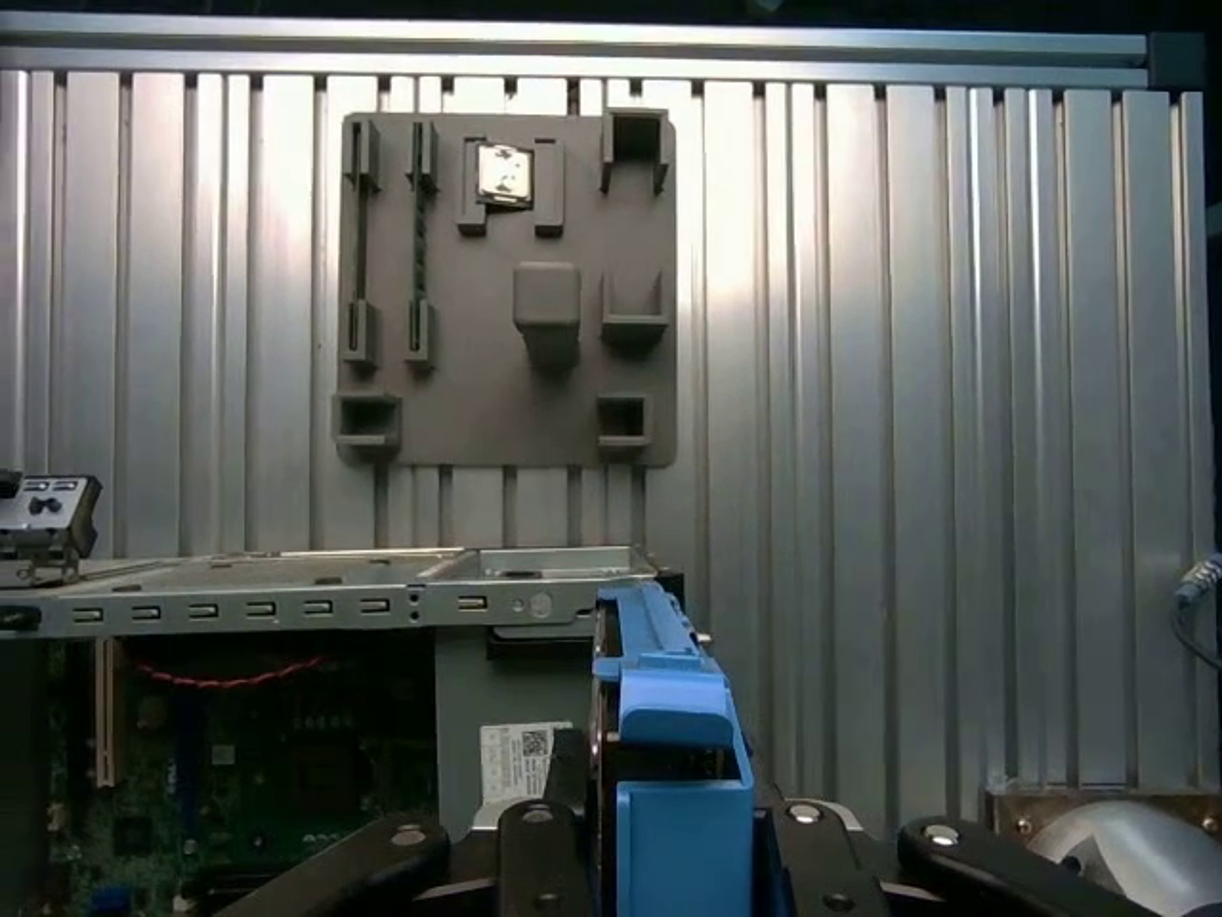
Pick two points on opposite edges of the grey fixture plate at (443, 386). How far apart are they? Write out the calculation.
True span ≈ 21.6 cm
Opposite edges: (504, 115), (504, 465)
Span in pixels = 465 - 115 = 350 px
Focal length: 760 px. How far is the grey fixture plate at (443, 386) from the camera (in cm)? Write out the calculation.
Depth = focal length · true span / span in pixels = 760 · 21.6 / 350 = 46.9 cm
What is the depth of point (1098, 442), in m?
0.482
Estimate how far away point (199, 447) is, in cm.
46.0
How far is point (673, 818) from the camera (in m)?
0.112
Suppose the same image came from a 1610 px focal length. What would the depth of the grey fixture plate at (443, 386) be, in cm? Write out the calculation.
Depth = focal length · true span / span in pixels = 1610 · 21.6 / 350 = 99.4 cm
